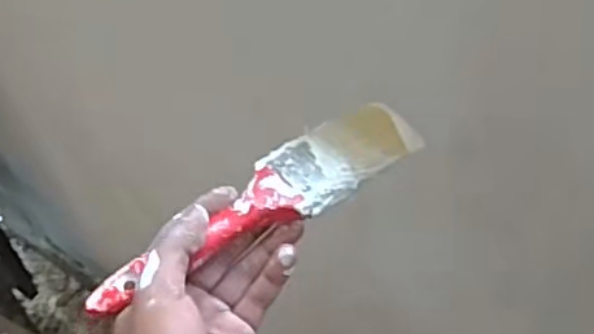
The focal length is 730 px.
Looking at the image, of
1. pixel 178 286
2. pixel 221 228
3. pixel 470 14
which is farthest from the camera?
pixel 470 14

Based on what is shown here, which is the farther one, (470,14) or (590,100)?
(470,14)

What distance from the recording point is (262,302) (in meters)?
0.42

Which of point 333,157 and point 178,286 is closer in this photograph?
point 178,286

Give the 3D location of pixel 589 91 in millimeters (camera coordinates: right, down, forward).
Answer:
(223, -58, 553)

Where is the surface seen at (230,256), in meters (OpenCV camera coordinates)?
(-0.040, 0.053, 0.431)

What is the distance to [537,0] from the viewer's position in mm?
561

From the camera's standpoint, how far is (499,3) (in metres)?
0.58

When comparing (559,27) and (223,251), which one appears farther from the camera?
(559,27)

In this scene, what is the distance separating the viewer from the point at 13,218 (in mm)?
1822

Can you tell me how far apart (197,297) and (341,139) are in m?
0.13

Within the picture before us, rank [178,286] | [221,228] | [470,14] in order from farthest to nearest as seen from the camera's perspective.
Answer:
[470,14] > [221,228] > [178,286]

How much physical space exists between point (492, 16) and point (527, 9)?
0.03 metres

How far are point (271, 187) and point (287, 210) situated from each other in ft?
0.06

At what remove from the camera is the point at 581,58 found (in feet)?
1.81

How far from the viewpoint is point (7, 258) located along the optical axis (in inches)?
67.26

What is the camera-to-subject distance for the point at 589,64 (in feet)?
1.79

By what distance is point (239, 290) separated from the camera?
1.391 ft

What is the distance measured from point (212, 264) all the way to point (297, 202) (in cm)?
6.4

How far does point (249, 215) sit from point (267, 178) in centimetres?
2.8

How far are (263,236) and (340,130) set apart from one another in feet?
0.28

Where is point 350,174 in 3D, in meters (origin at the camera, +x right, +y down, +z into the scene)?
(0.032, 0.004, 0.427)

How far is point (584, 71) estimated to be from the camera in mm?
552
